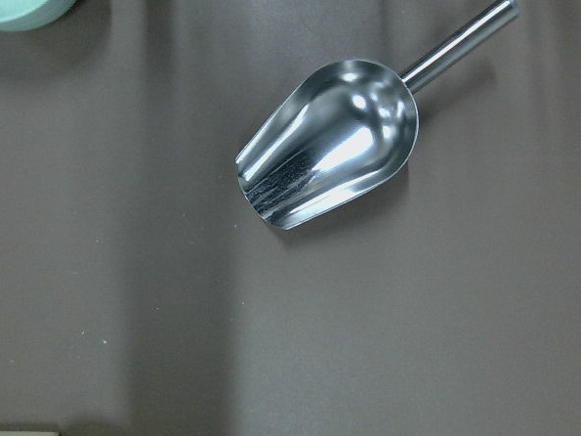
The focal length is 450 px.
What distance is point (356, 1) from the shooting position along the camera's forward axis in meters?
0.369

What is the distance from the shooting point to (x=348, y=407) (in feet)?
1.167

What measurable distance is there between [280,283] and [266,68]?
0.175m

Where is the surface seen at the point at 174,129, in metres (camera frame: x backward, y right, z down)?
(-0.369, -0.095, -0.072)

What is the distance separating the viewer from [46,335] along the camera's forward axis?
1.200ft

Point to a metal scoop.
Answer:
[330,142]

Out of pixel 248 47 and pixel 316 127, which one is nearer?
pixel 316 127

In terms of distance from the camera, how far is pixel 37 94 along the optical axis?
0.374m

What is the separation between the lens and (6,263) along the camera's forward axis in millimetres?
369

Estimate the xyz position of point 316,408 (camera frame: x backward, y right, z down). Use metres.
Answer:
(-0.356, 0.021, 0.150)

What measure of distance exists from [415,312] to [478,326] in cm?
5.0

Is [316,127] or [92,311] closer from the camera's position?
[316,127]

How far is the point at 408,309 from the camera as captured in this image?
357mm

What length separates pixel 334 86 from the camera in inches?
13.04

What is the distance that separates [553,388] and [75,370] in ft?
1.241

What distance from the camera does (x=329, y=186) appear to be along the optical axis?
0.344 m

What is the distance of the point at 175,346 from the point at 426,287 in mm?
205
